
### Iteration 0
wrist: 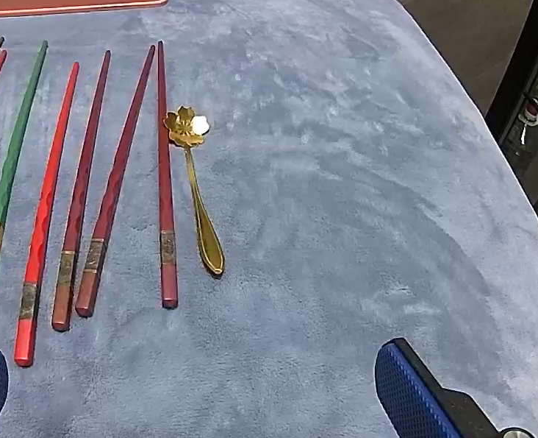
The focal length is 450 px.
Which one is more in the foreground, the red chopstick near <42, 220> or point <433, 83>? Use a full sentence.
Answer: Weighing the red chopstick near <42, 220> against point <433, 83> for camera distance, the nearer is the red chopstick near <42, 220>.
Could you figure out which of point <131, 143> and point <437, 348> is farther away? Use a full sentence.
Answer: Of the two, point <131, 143> and point <437, 348>, the farther is point <131, 143>.

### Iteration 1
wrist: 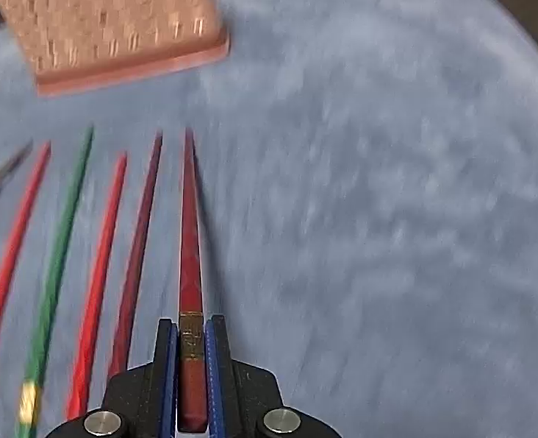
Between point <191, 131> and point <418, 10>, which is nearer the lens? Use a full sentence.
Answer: Checking point <418, 10> against point <191, 131>, the one with less depth is point <191, 131>.
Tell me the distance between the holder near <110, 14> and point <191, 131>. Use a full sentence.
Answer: The 3D distance between the holder near <110, 14> and point <191, 131> comes to 13 centimetres.

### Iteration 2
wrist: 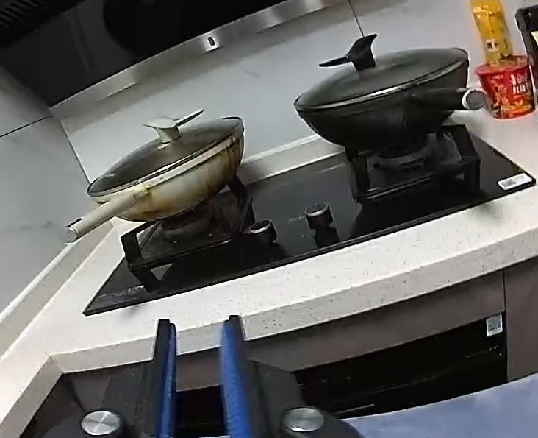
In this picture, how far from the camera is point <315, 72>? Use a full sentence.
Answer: Point <315, 72> lies at roughly 102 centimetres from the camera.
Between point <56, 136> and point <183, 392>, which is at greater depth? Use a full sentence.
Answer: Of the pair point <56, 136> and point <183, 392>, the one farther out is point <56, 136>.
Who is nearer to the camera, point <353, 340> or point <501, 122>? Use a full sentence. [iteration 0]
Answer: Comparing how far point <353, 340> and point <501, 122> are from the camera, the nearer is point <353, 340>.
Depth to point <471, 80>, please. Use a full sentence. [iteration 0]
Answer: The distance from the camera to point <471, 80> comes out to 104 centimetres.

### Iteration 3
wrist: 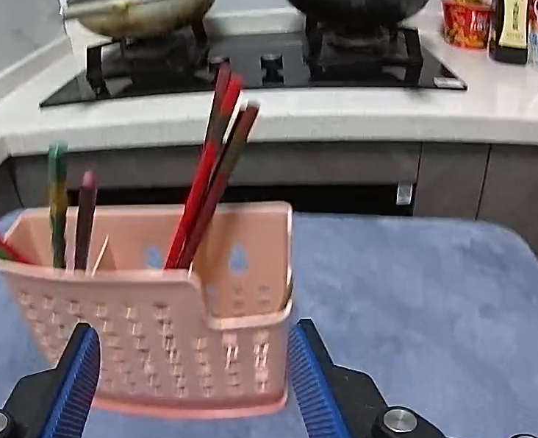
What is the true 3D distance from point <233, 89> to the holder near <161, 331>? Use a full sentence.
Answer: distance from point <233, 89> to the holder near <161, 331> is roughly 15 centimetres
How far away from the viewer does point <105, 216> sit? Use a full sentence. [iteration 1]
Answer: In camera coordinates, point <105, 216> has a depth of 26 centimetres.
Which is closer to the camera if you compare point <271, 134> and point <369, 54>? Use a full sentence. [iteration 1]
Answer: Depth-wise, of point <271, 134> and point <369, 54>, the nearer is point <271, 134>.
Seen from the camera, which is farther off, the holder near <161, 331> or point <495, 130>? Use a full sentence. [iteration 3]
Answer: When the holder near <161, 331> and point <495, 130> are compared by camera distance, the farther is point <495, 130>.
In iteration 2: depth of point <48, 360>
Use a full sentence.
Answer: The distance from the camera to point <48, 360> is 63 centimetres.
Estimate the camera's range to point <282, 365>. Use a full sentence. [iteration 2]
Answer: Point <282, 365> is at a depth of 61 centimetres.
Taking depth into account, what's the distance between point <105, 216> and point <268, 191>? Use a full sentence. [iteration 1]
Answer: Point <105, 216> and point <268, 191> sit about 10 centimetres from each other.
